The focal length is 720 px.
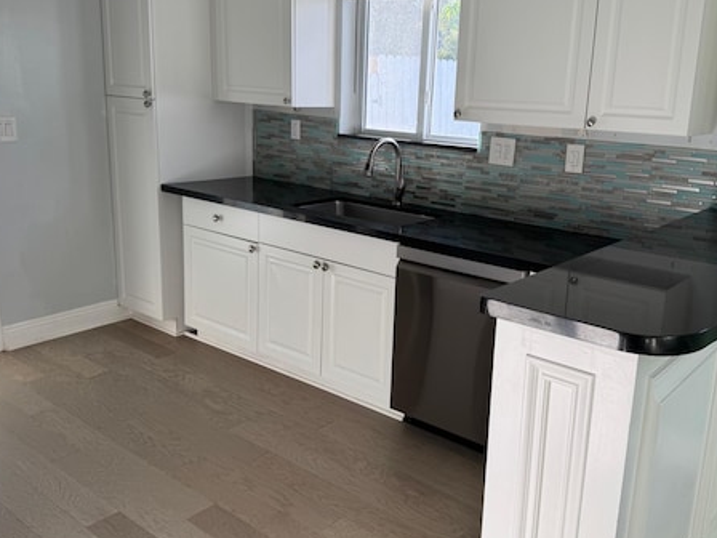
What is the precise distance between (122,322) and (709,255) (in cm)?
330

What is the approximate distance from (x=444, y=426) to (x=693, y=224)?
121cm

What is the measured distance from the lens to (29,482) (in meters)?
2.64

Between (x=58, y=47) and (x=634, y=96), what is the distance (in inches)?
112

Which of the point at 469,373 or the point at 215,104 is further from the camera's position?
the point at 215,104

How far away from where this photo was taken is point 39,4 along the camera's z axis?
3.63 meters

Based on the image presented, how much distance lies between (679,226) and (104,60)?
3.06 m

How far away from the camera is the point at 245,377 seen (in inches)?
140

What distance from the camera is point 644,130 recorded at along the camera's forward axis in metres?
2.44

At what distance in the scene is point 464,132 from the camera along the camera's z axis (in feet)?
11.0

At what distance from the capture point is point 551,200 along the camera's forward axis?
119 inches

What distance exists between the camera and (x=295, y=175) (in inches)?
158

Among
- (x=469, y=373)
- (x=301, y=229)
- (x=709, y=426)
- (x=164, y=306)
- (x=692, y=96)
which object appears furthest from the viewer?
(x=164, y=306)

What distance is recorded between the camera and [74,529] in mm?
2390

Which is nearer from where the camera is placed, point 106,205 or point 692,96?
point 692,96

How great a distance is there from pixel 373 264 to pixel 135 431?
1.19 metres

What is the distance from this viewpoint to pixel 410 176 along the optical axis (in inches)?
137

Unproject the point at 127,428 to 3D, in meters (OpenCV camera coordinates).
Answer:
(-0.95, 0.65, 3.04)

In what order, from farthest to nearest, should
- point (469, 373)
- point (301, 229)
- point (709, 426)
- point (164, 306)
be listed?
point (164, 306) → point (301, 229) → point (469, 373) → point (709, 426)

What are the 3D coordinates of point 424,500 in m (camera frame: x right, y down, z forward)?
(0.24, 0.82, 2.57)

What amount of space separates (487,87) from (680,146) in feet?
2.49

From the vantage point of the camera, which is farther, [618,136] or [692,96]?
[618,136]

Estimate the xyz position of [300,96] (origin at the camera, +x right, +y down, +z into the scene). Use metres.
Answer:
(-0.28, -0.84, 3.52)
